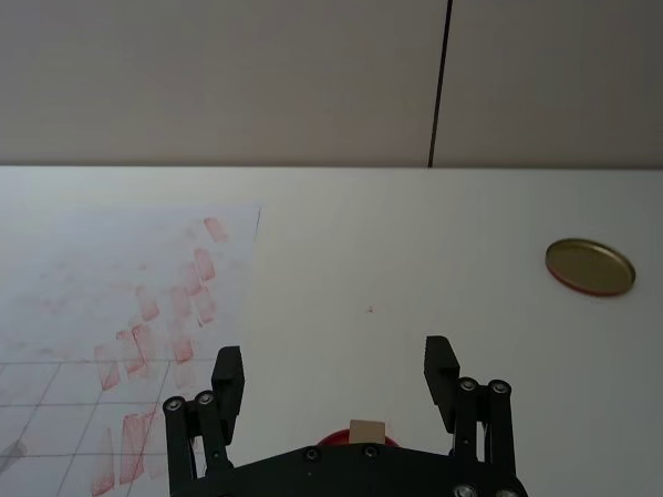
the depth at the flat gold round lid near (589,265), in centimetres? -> Approx. 36.5 centimetres
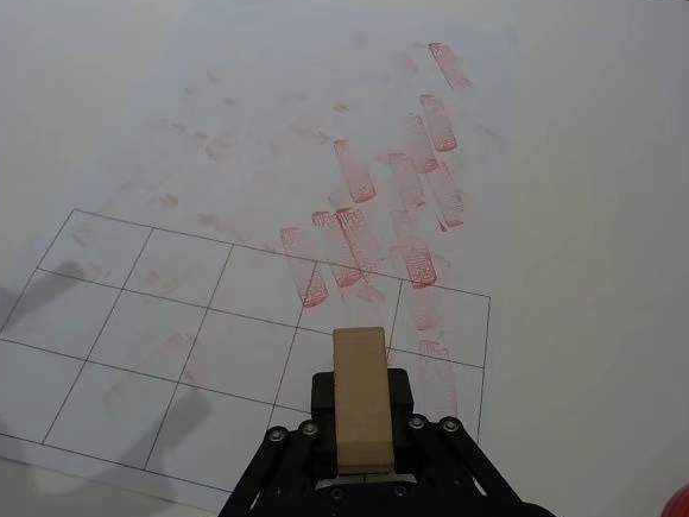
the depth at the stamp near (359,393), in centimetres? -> Approx. 15.2 centimetres
